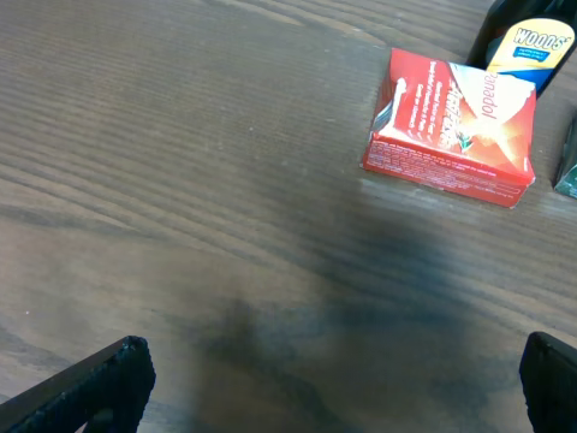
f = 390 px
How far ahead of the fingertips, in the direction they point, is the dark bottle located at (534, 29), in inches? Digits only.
6.1
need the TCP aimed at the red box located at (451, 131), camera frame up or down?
up
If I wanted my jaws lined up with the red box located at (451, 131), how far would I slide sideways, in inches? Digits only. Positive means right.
+2.5
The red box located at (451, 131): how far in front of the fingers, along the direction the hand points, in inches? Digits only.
5.0
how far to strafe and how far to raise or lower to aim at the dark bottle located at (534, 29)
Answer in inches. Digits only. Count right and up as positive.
(+4.3, +2.8)
